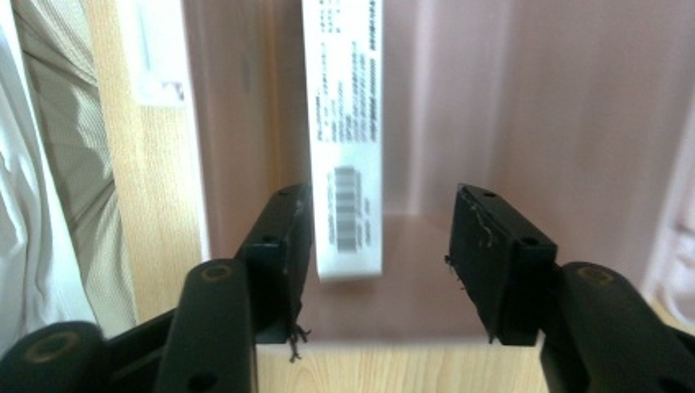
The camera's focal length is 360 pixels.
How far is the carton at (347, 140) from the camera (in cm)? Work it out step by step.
True size ≈ 2.8 cm
Opposite edges: (310, 140), (381, 140)
Apparent size = 381 − 310 = 71 px
Distance = focal length × true size ÷ apparent size = 360 × 2.8 ÷ 71 = 14.2 cm
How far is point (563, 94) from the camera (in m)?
0.227
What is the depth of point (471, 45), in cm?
22.0
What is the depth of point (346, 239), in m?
0.151
